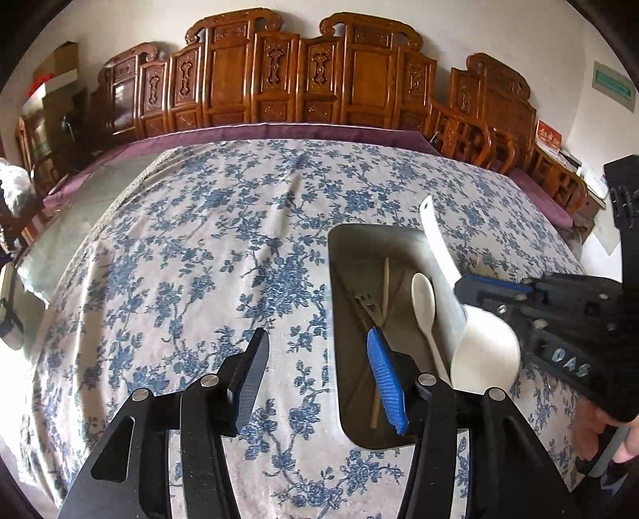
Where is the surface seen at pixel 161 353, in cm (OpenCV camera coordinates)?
(-15.6, 8.1, 19.7)

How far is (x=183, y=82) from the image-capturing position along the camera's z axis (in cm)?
86.0

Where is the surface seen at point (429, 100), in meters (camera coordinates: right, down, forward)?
(0.572, -0.892, 0.950)

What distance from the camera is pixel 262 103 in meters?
0.983

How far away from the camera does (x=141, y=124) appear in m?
0.951

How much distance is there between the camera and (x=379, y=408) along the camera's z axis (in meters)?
0.182

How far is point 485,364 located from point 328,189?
34.7 centimetres

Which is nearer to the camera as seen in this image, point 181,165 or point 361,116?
point 181,165

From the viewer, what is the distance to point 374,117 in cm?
103.6

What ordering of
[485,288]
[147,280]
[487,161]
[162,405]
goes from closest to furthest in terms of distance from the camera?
[162,405] → [485,288] → [147,280] → [487,161]

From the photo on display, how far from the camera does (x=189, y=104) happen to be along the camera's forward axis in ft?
3.082

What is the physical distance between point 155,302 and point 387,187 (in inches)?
16.16

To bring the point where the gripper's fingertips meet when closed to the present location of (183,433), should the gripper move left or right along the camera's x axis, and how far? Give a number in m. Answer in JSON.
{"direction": "left", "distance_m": 0.038}

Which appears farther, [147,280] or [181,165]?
[181,165]

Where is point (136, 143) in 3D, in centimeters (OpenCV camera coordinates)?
(-101.6, -71.0, 94.2)

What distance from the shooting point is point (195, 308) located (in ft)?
0.770

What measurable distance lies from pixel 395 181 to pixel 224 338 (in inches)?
15.99

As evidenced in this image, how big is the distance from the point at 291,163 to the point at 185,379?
423 millimetres

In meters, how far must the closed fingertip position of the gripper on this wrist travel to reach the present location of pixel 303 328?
0.104

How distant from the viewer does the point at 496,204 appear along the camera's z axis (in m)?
0.446

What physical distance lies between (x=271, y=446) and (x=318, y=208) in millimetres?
311

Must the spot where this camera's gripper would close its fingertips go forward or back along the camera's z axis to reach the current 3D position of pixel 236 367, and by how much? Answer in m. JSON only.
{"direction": "back", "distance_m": 0.042}

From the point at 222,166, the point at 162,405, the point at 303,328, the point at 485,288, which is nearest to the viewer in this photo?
the point at 162,405

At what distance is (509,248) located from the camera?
34.4 centimetres

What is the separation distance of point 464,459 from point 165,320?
1.076 feet

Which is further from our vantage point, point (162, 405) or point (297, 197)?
point (297, 197)

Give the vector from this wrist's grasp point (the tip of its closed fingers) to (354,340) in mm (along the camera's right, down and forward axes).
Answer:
(33, 30, 95)
